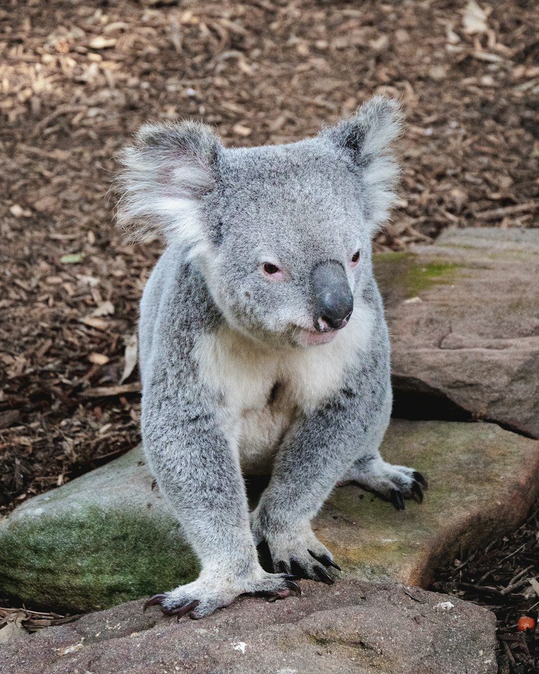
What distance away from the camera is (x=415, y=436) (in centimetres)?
488

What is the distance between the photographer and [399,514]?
4167mm

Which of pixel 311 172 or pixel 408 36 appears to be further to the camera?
pixel 408 36

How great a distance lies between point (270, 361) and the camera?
3.63 metres

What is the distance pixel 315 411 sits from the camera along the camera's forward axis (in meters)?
3.84

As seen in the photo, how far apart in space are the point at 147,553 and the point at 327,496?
90 cm

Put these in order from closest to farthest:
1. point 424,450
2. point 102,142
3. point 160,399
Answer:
point 160,399 → point 424,450 → point 102,142

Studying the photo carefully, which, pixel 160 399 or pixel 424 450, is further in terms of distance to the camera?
pixel 424 450

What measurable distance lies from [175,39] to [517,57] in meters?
3.26

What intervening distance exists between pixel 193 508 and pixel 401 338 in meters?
2.05

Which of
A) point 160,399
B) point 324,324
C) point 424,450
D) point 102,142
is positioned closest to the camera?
point 324,324

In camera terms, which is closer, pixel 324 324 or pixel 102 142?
pixel 324 324

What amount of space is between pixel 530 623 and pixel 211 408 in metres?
1.55

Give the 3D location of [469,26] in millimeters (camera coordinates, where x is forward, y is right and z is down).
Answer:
(8757, 1954, -3024)

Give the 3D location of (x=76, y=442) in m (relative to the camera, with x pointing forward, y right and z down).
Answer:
(5.48, -1.18, 0.64)

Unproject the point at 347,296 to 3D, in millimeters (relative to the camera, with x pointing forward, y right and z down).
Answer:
(3075, 267, -139)

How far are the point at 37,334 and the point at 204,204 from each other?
10.3 ft

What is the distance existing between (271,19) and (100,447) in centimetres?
518

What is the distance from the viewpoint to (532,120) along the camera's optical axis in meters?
7.99

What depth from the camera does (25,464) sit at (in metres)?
5.28

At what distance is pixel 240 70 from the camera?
27.6 feet

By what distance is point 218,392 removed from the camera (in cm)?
362

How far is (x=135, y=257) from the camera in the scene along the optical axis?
706cm
